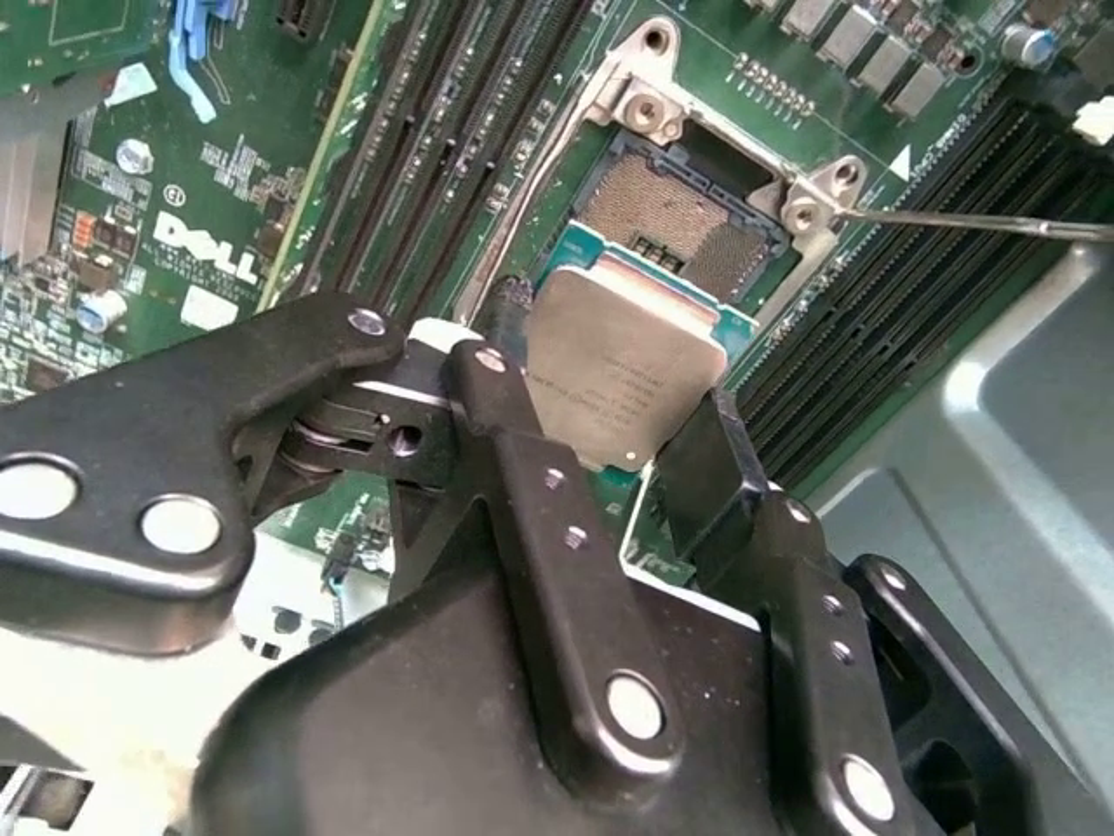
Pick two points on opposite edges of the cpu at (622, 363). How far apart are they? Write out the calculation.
Real size ≈ 4.2 cm
Opposite edges: (532, 310), (695, 407)
Size in the image = √((695 - 532)² + (407 - 310)²) = 190 px
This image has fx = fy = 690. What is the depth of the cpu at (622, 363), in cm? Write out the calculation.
Distance from the camera = focal length · real size / size in the image = 690 · 4.2 / 190 = 15.3 cm
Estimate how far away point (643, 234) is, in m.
0.171
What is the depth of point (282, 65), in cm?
15.2
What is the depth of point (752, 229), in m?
0.170
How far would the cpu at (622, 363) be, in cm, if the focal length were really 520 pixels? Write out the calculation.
Distance from the camera = focal length · real size / size in the image = 520 · 4.2 / 190 = 11.5 cm
